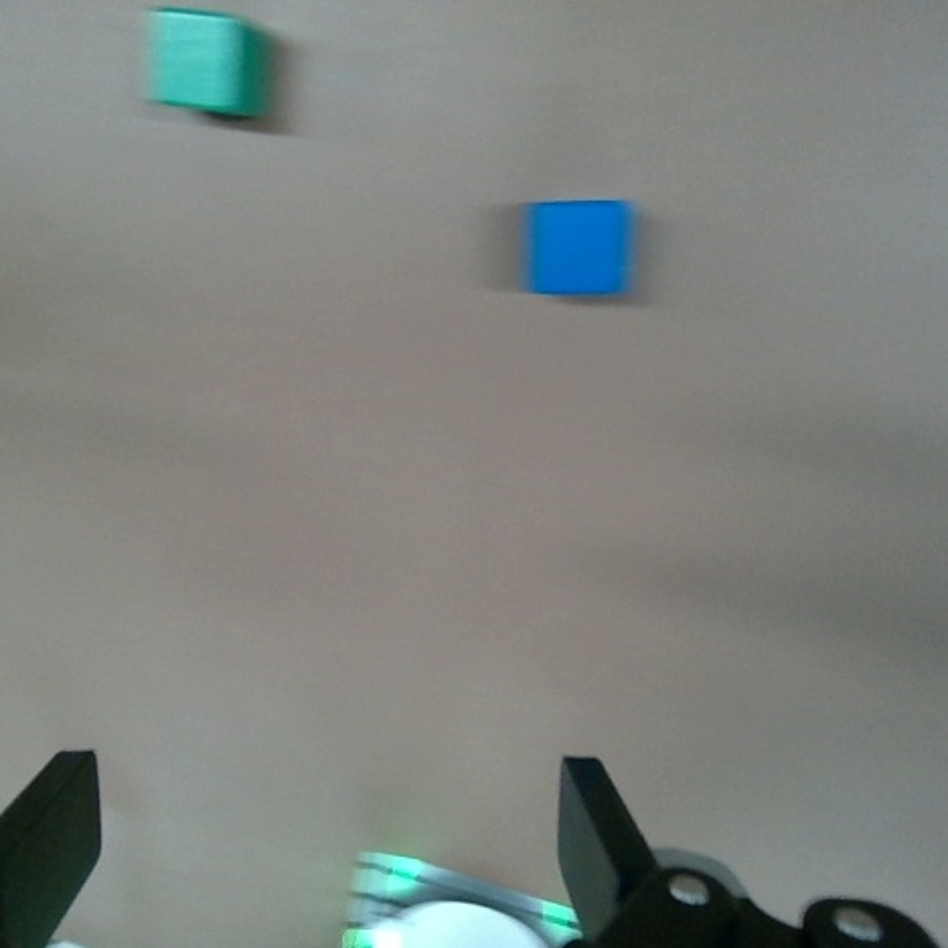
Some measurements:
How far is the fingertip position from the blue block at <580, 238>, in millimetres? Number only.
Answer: 349
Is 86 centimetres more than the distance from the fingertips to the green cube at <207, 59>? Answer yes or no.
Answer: Yes.
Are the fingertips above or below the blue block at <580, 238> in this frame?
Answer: Below.
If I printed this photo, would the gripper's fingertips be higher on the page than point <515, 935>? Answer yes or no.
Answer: Yes.
